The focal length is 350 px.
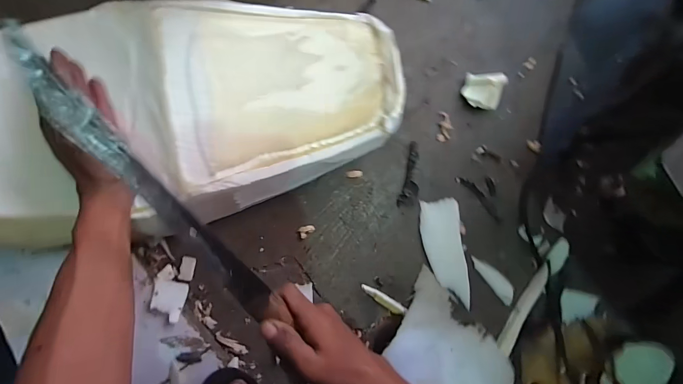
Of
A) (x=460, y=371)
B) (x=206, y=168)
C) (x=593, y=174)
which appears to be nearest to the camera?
(x=206, y=168)

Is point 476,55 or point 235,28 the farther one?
point 476,55

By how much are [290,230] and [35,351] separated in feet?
1.05

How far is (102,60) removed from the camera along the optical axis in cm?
40.6

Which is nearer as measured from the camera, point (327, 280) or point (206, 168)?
point (206, 168)

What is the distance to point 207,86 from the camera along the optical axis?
416mm

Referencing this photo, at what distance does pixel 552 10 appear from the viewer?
1.928ft

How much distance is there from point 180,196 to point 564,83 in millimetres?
620

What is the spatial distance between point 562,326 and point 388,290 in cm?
30.3

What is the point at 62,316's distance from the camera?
297 millimetres

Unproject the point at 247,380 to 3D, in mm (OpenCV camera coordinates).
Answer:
(-139, 279, 525)

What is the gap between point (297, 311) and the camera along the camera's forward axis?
1.191 ft

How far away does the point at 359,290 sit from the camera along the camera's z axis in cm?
55.8

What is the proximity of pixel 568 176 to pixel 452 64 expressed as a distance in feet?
0.89

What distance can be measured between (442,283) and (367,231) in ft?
0.50

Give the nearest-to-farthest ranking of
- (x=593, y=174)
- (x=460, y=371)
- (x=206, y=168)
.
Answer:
(x=206, y=168) < (x=460, y=371) < (x=593, y=174)

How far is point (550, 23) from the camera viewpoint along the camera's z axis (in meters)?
0.59

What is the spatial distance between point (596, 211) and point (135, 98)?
0.73 meters

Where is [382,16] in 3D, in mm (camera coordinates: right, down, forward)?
(65, -274, 554)

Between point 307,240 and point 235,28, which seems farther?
point 307,240

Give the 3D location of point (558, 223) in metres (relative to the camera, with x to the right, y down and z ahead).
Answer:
(0.363, 0.052, 0.594)

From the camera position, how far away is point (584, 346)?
0.59m

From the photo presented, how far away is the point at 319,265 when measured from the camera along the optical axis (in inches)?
21.87
